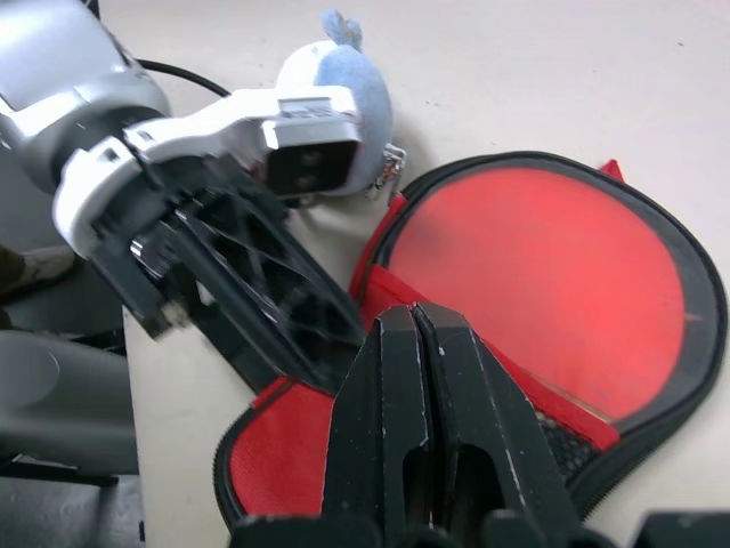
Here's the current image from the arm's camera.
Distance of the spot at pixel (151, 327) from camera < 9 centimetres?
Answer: no
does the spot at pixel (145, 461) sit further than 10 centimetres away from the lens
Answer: yes
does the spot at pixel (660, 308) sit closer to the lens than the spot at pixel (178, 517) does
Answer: no
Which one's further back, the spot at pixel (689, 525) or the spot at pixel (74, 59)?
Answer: The spot at pixel (74, 59) is farther.
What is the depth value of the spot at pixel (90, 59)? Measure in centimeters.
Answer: 16.2 centimetres or so.
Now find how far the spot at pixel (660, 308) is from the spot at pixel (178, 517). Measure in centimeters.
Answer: Best guess: 24.3 centimetres.
